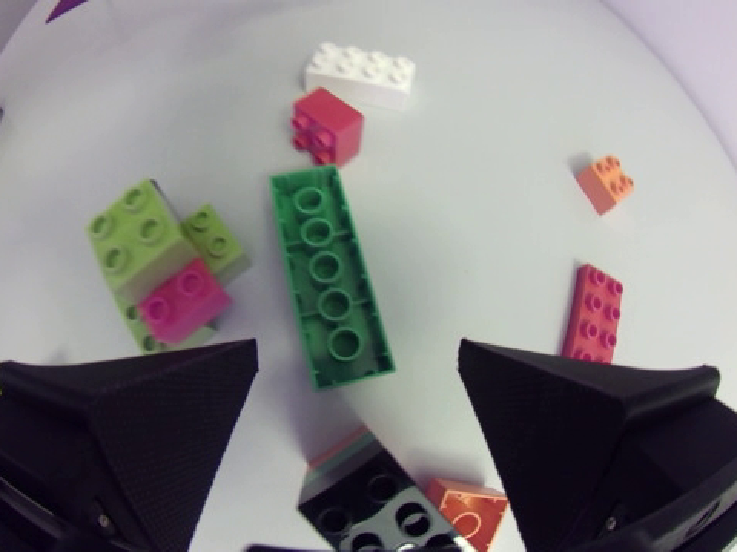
### After the wrist spins the camera 180 degrees about its viewing axis, where does the square lime brick seen at <211, 236> appear, right or left?
Right.

### If fog creeps into the image from the bottom edge, which of the square lime brick seen at <211, 236> or the long green brick seen at <343, 338> is swallowed first?
The long green brick.

### For a person standing where the camera is and facing the same way, which hand, left or right, is farther from the square lime brick seen at <211, 236>?
Right.

